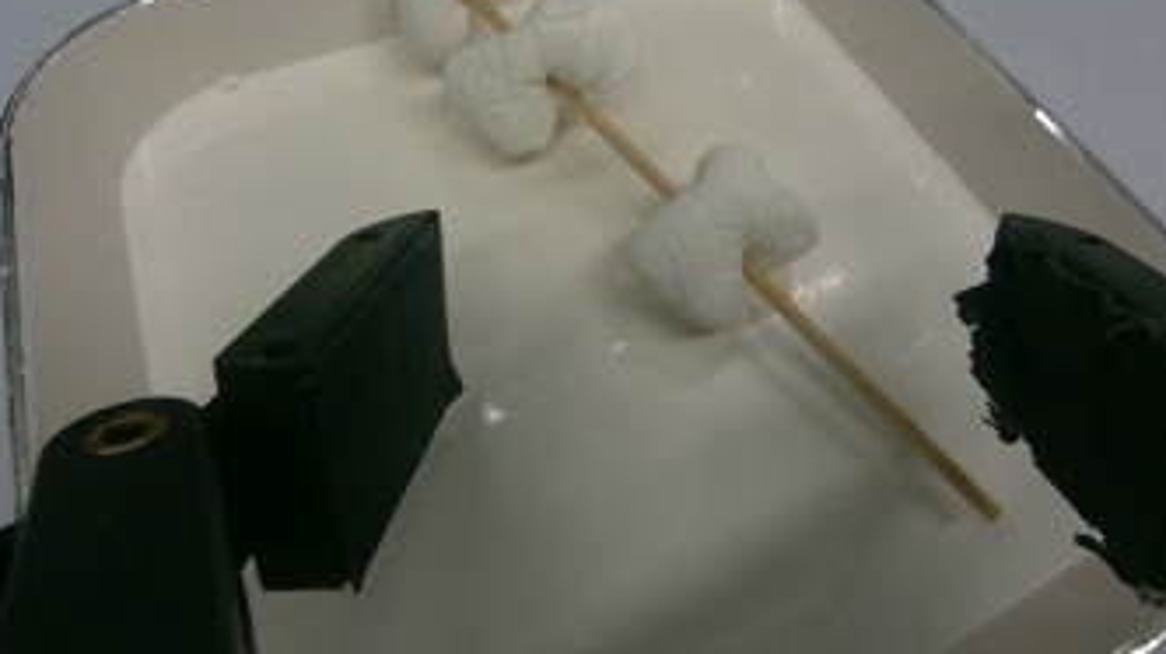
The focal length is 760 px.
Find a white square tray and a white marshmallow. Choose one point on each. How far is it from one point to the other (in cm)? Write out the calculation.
White square tray: pixel (667, 501), depth ~ 10.5 cm
White marshmallow: pixel (733, 215), depth ~ 11.0 cm
Gap in the image plane ~ 4.1 cm
Depth gap = 11.0 - 10.5 = 0.5 cm
Distance = sqrt(gap in the image plane**2 + depth gap**2) = sqrt(4.1**2 + 0.5**2) = 4.1 cm
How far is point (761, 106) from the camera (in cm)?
14.7
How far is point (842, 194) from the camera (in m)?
0.136
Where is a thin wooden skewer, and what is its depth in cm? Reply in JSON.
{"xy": [919, 435], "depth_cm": 10.5}
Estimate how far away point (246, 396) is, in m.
0.062
